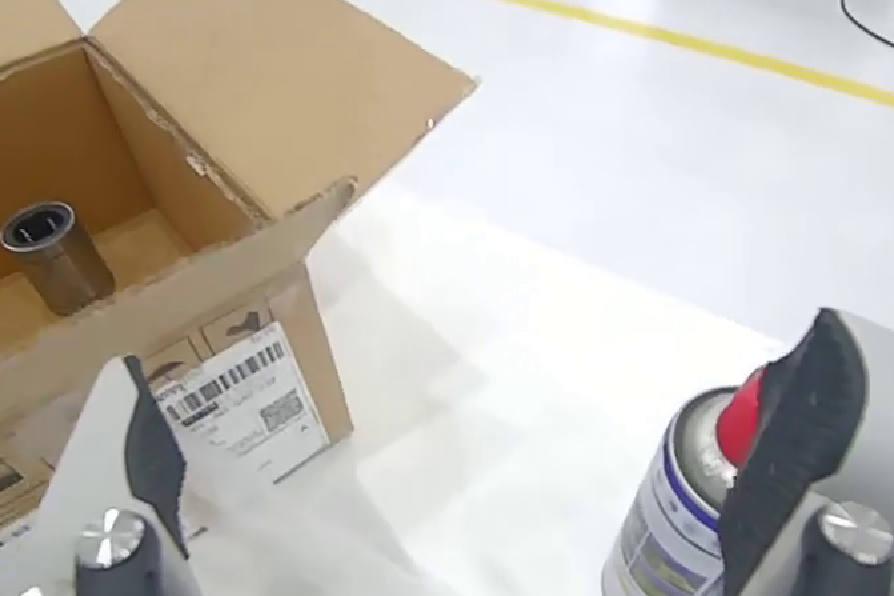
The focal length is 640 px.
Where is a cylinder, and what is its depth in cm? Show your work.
Pixel: (55, 258)
Opposite edges: (27, 276), (89, 237)
Size in the image = sqrt((89 - 27)^2 + (276 - 237)^2) = 73 px
Actual size: about 4.8 cm
Distance from the camera = focal length * actual size / size in the image = 640 * 4.8 / 73 = 42.1 cm
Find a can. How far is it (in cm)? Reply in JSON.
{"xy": [669, 536], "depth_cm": 25.6}
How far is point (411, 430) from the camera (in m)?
0.429
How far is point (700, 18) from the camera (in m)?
2.356
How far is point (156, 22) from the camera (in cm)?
42.0
